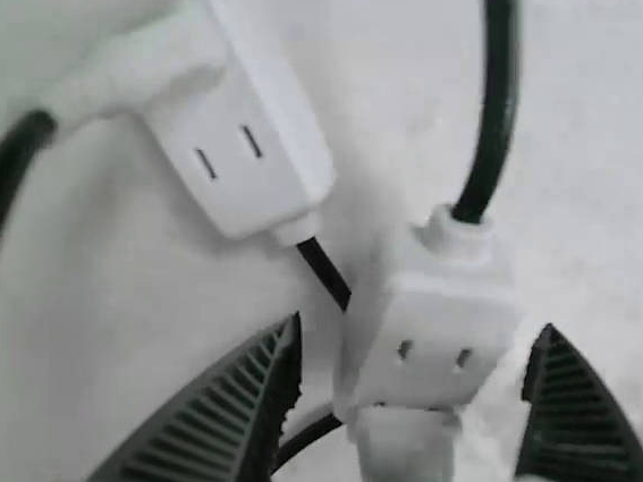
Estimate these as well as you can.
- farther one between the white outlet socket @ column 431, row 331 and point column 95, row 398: point column 95, row 398
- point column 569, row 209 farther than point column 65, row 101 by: 0.041m
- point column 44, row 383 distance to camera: 0.148m
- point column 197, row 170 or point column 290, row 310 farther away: point column 290, row 310
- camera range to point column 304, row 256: 0.125m
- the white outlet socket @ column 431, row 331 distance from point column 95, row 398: 0.105m
